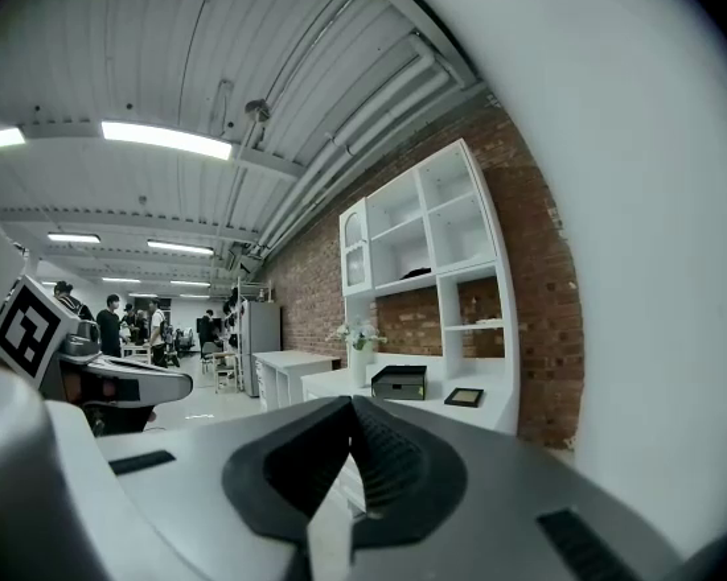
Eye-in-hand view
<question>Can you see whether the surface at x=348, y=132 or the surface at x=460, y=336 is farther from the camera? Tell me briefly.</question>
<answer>I think the surface at x=348, y=132.</answer>
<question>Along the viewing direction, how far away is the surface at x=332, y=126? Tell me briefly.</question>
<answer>1.58 m from the camera.</answer>
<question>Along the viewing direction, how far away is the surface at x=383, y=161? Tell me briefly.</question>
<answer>About 1.62 m from the camera.</answer>
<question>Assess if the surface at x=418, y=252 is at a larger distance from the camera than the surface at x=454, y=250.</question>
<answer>Yep</answer>
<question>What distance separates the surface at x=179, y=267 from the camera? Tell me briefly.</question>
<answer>Roughly 3.75 m from the viewpoint.</answer>
